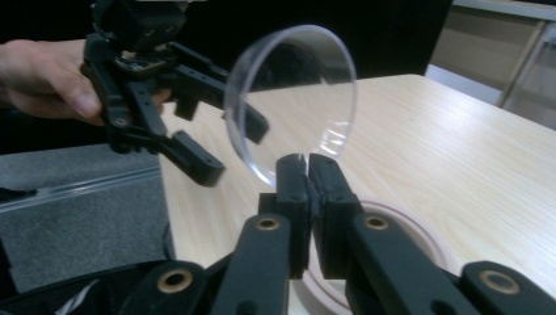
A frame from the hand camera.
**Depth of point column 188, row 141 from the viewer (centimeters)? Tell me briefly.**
18.6 centimeters, roughly.

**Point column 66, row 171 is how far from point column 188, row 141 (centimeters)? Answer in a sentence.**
They're about 149.3 centimeters apart.

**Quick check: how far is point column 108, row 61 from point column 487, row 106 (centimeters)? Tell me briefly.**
Roughly 58.6 centimeters.

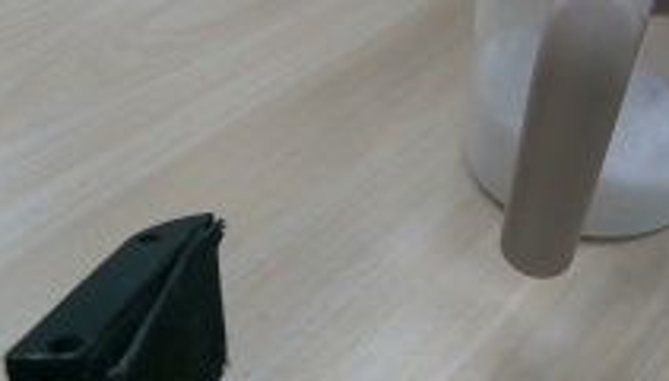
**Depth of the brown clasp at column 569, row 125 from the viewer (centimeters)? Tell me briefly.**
13.1 centimeters, roughly.

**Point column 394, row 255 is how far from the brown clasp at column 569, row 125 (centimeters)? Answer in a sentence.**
They're about 7.8 centimeters apart.

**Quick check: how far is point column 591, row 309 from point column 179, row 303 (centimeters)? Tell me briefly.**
Roughly 13.1 centimeters.

